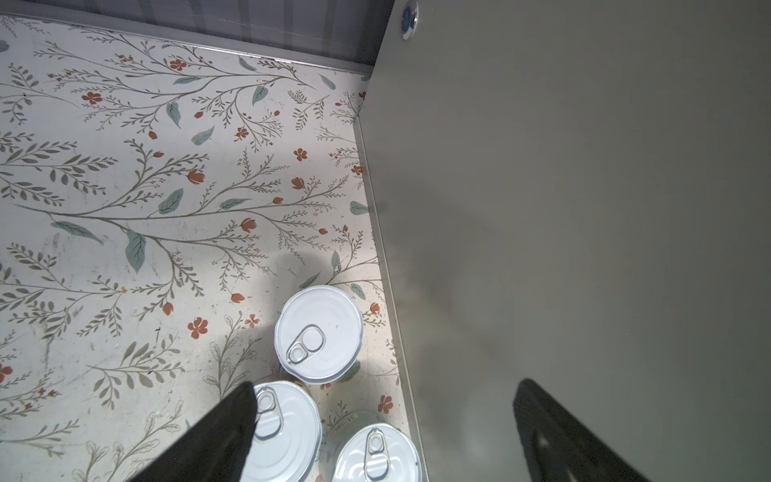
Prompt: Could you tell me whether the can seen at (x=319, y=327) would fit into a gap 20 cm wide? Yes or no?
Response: yes

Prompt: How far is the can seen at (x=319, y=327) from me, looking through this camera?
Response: Its depth is about 0.23 m.

